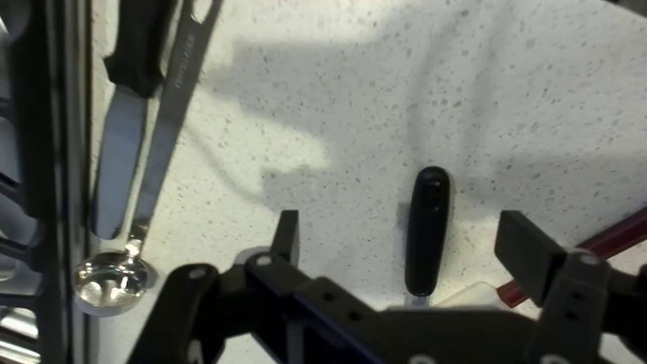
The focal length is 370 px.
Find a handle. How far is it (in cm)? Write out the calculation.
Location: (430, 209)
Endpoints: (408, 227), (445, 234)
Apparent span = √((445 − 408)² + (234 − 227)²) = 38 px
Real span ≈ 2.7 cm
Distance = focal length × real span ÷ apparent span = 370 × 2.7 ÷ 38 = 26.3 cm
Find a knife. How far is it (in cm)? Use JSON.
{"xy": [131, 62], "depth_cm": 24.9}
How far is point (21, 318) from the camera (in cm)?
37.3
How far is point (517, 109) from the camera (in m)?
0.236
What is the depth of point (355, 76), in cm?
24.2
